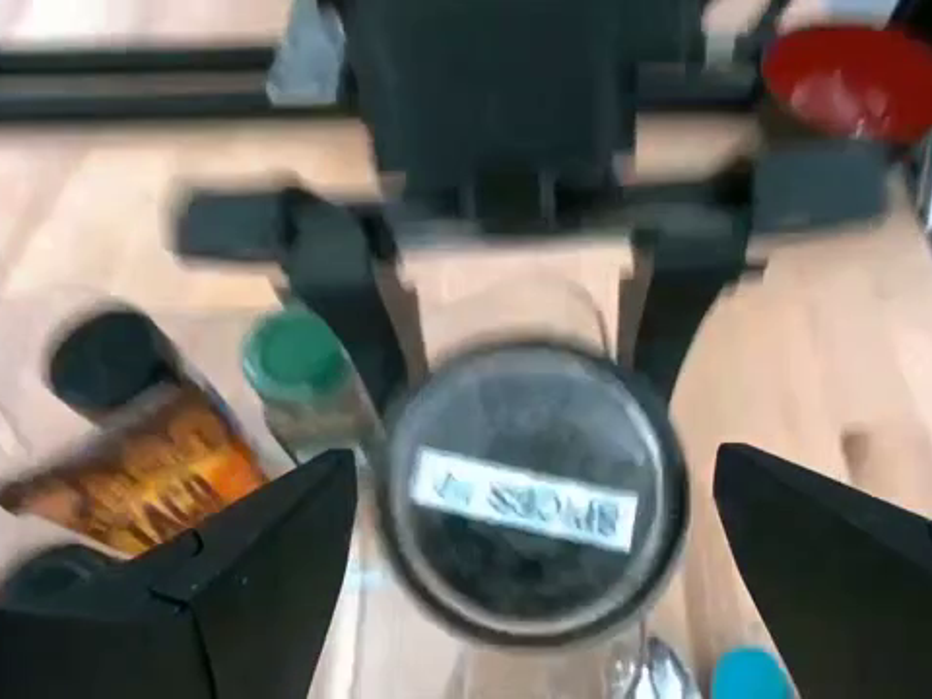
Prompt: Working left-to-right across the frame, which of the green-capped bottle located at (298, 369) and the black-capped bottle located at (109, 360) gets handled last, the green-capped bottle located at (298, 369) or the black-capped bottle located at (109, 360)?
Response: The green-capped bottle

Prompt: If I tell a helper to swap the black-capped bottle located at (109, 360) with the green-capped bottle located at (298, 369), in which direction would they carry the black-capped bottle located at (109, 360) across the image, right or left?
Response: Right

